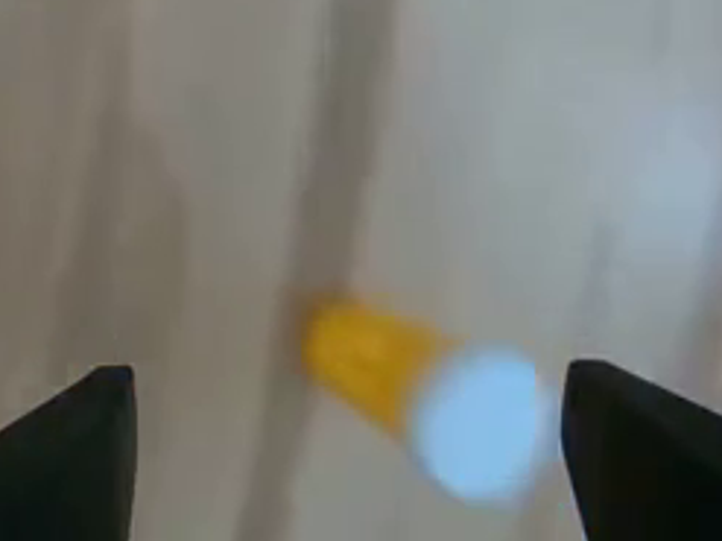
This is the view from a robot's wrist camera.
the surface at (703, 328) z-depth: 0.271 m
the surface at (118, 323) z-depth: 0.197 m
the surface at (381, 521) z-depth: 0.235 m
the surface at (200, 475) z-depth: 0.211 m
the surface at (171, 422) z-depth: 0.206 m
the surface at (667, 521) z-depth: 0.088 m
